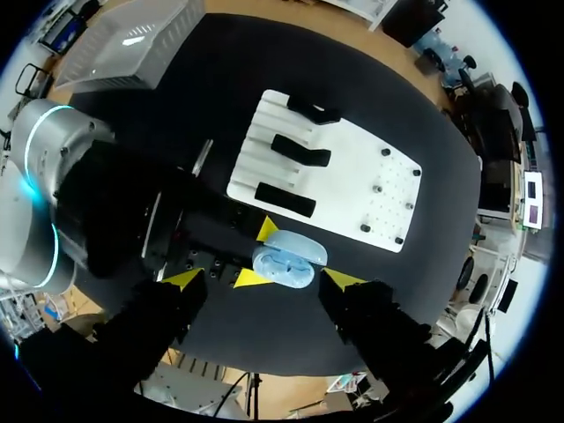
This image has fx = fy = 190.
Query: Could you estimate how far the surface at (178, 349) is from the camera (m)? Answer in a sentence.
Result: The depth of the surface at (178, 349) is 0.255 metres.
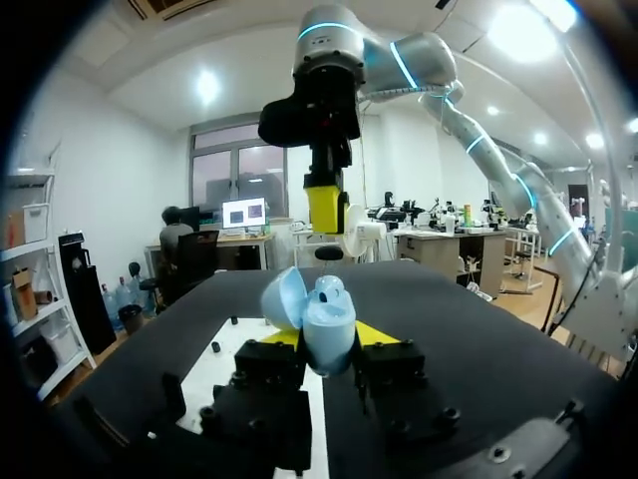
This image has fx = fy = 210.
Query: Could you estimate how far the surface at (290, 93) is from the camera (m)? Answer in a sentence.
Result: The depth of the surface at (290, 93) is 2.058 metres.
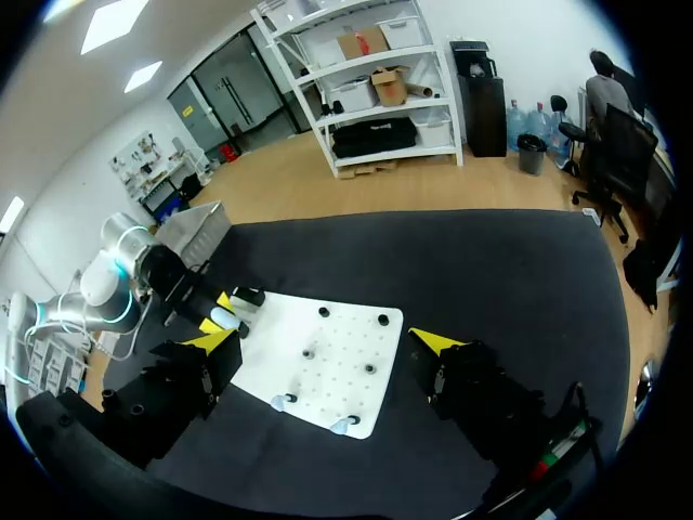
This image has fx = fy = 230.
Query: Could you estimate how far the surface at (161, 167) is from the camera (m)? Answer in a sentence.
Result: The depth of the surface at (161, 167) is 3.542 metres.
